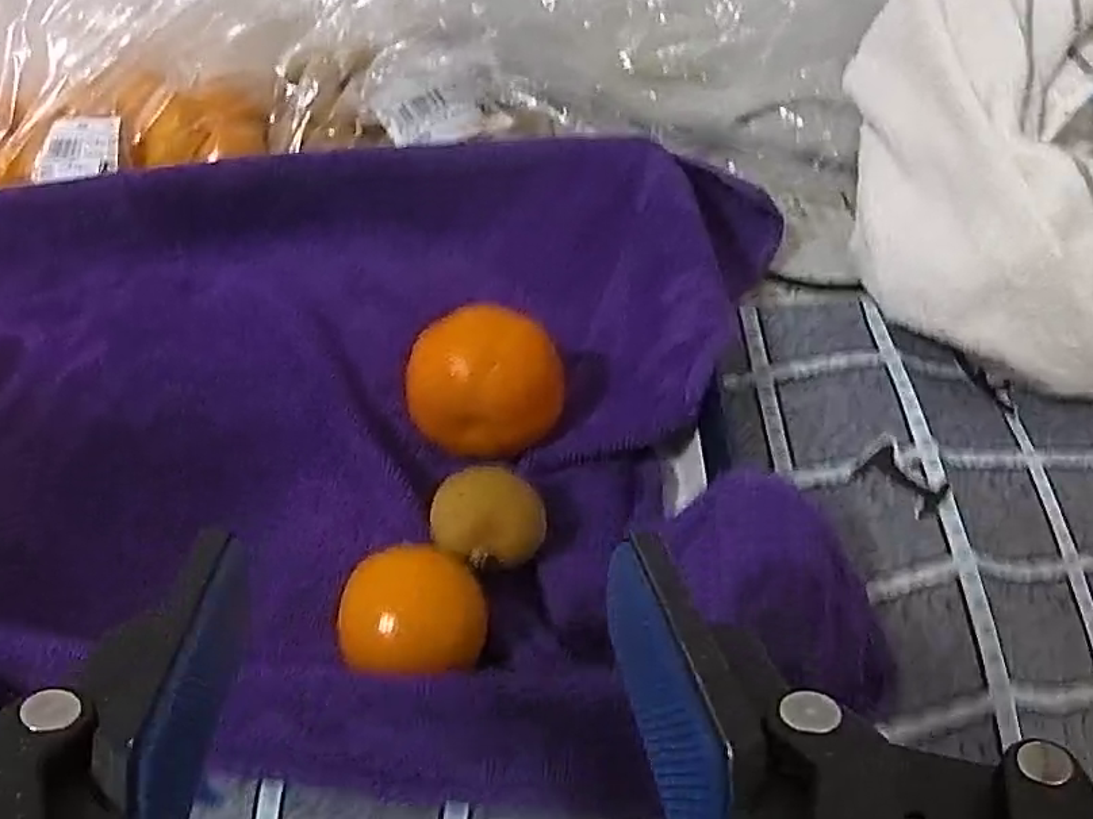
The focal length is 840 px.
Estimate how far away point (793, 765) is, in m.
0.07
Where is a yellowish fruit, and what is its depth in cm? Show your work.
Position in the image: (491, 519)
Edge pixels: (430, 516), (545, 516)
Apparent size = 545 - 430 = 115 px
Actual size: about 2.7 cm
Distance = focal length * actual size / apparent size = 840 * 2.7 / 115 = 19.7 cm
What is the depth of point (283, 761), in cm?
16.4
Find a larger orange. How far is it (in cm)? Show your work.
Position in the image: (483, 373)
Edge pixels: (405, 380), (564, 380)
Apparent size = 564 - 405 = 159 px
Actual size: about 4.2 cm
Distance = focal length * actual size / apparent size = 840 * 4.2 / 159 = 22.2 cm
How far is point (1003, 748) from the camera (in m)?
0.14
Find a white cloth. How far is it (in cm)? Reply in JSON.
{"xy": [1017, 220], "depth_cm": 19.4}
